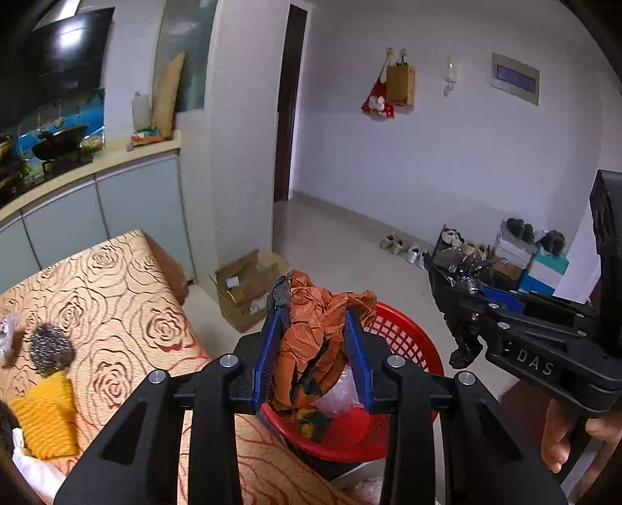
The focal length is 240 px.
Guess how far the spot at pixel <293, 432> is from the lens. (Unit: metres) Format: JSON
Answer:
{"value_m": 0.160}
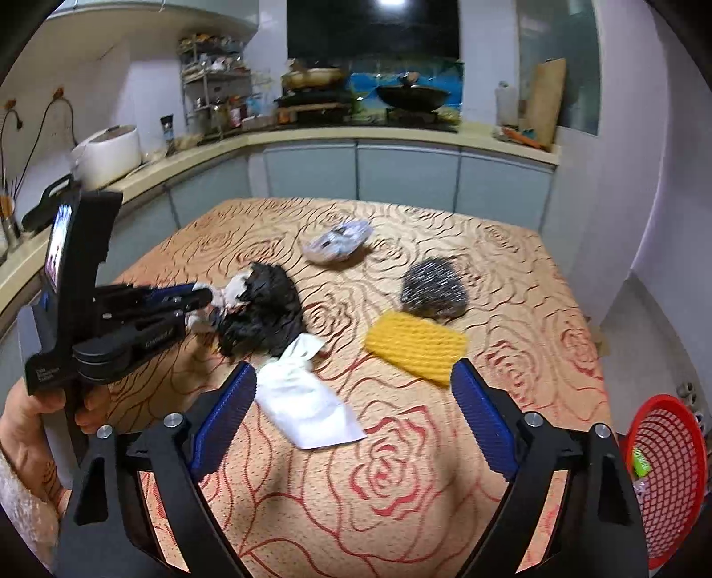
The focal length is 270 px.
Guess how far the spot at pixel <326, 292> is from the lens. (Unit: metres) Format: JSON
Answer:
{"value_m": 0.285}
